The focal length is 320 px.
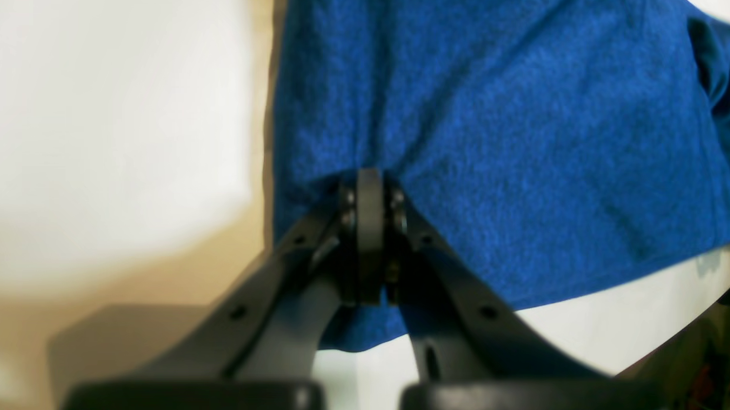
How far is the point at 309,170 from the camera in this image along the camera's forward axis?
114 mm

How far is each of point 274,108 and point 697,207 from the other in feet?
0.83

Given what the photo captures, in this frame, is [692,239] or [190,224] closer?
[190,224]

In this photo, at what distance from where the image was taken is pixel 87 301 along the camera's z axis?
3.96 inches

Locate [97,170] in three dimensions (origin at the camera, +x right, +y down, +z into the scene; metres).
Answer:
(-0.084, -0.011, 0.100)

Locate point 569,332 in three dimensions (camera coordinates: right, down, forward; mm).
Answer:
(120, 75, 185)

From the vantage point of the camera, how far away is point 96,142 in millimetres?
100

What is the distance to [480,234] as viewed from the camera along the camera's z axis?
142 mm

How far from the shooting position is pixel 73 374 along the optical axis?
3.91 inches

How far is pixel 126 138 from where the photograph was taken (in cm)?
10.2

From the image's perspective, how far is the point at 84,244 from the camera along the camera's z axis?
100mm

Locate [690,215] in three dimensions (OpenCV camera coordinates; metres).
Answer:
(0.200, 0.006, 0.192)

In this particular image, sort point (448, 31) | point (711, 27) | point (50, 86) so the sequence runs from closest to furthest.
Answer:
point (50, 86) < point (448, 31) < point (711, 27)

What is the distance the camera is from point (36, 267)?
96 mm

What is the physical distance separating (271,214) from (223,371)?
70 millimetres

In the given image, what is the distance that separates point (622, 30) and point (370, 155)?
0.16m

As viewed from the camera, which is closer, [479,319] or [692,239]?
[479,319]

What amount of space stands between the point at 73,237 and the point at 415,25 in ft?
0.46

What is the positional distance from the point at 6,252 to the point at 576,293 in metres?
0.24

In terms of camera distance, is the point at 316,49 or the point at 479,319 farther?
the point at 316,49

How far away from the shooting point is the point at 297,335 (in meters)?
0.08

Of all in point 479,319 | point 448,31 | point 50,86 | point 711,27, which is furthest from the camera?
point 711,27

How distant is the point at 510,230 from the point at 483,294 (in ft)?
0.29
